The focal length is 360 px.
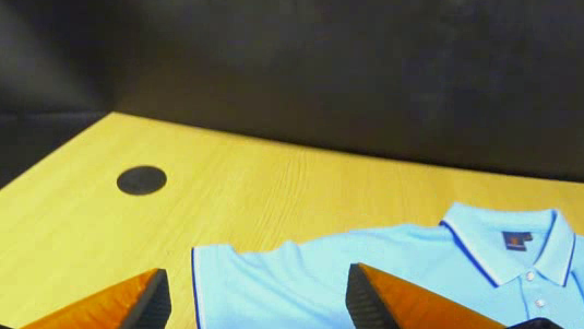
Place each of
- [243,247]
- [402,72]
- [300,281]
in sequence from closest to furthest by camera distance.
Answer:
[300,281] < [243,247] < [402,72]

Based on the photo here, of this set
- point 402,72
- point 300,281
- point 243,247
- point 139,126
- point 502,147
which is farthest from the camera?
point 139,126

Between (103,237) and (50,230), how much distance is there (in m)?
0.051

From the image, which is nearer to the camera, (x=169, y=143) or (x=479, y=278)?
(x=479, y=278)

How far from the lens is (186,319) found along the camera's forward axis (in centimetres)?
20.2

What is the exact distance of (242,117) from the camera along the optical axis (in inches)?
15.26

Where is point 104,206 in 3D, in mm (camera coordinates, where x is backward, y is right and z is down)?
(-279, -166, 46)

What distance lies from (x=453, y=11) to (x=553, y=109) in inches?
7.52

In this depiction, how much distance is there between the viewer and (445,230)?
0.306 metres

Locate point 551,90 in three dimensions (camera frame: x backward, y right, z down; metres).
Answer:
(-0.315, 0.305, -0.084)

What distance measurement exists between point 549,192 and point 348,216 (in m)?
0.284

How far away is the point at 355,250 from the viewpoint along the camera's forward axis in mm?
278

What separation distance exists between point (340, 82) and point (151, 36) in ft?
0.695

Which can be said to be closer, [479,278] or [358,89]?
[479,278]

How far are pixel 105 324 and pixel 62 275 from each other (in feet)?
0.518

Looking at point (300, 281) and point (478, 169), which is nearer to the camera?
point (300, 281)

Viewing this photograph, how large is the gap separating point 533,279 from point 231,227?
0.279 m

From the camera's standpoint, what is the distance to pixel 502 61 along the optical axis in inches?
12.05

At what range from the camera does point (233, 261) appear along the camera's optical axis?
0.828 ft

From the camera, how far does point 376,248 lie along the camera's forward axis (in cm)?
28.2

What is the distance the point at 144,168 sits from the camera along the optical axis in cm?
33.5

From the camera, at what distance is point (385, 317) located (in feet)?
0.348

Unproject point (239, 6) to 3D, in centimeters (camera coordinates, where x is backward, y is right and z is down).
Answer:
(-30.4, -4.9, -17.4)
